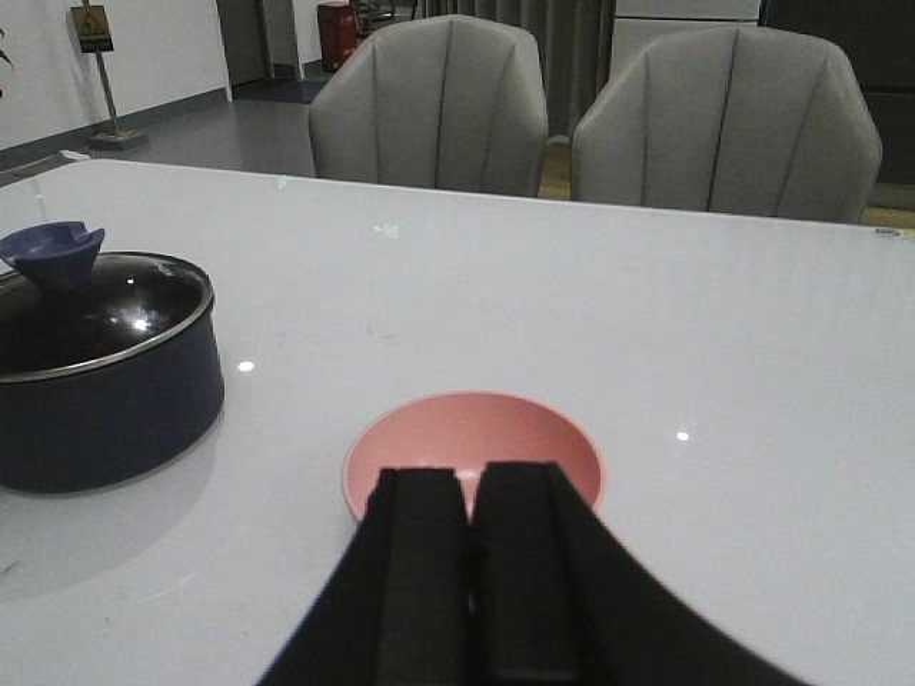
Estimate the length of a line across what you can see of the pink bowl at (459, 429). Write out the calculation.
Real size ≈ 13.6 cm
Opposite edges: (346, 458), (593, 445)
Size in pixels = √((593 − 346)² + (458 − 445)²) = 247 px
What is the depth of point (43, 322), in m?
0.430
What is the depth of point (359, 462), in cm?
38.3
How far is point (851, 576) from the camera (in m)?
0.374
